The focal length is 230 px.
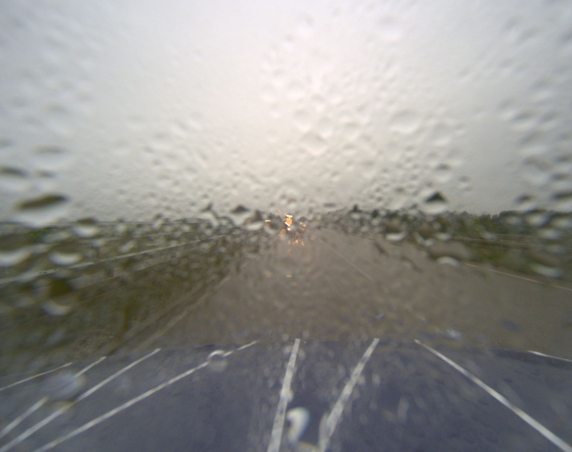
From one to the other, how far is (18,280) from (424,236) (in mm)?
14675

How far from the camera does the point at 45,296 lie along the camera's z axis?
9.82 feet

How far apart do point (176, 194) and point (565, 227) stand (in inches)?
688

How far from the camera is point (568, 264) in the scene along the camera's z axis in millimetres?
5262

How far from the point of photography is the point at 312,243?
16.7 metres

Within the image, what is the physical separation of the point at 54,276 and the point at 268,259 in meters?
6.49

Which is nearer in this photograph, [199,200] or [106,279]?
[106,279]

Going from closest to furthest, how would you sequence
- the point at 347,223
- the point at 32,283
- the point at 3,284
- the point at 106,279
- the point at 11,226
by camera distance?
the point at 106,279 < the point at 3,284 < the point at 32,283 < the point at 11,226 < the point at 347,223

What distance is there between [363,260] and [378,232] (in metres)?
9.81

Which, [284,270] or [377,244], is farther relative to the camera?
[377,244]

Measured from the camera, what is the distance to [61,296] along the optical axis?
10.7ft

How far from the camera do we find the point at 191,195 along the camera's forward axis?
13.8m

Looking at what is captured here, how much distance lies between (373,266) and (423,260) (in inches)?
98.5

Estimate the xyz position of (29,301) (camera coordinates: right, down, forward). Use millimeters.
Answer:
(-2871, 845, 2799)

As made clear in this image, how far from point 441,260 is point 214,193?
12.1m

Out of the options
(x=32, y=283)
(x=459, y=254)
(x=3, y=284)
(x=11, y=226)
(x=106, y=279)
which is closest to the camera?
(x=106, y=279)

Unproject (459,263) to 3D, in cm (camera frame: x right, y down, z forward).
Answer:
(636, 135, 818)

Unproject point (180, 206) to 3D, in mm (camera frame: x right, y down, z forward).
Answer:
(-5953, -1106, 13669)

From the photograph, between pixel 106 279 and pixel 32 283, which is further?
pixel 32 283

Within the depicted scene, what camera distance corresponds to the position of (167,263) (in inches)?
234

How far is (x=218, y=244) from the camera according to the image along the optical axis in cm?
922

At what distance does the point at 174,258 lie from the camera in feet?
19.5

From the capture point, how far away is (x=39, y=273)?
21.3 feet
